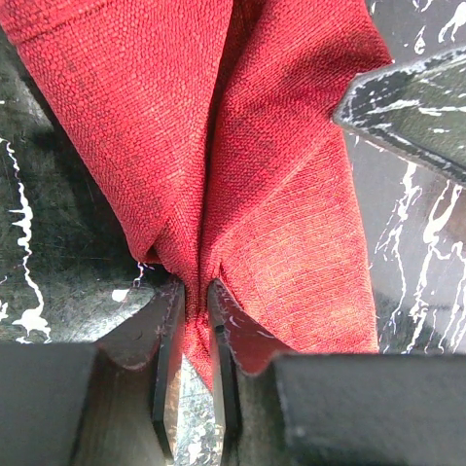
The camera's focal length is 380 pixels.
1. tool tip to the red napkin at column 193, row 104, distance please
7.3cm.
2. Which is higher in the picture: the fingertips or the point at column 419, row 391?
The fingertips.
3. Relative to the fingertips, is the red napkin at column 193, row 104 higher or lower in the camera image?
Higher.
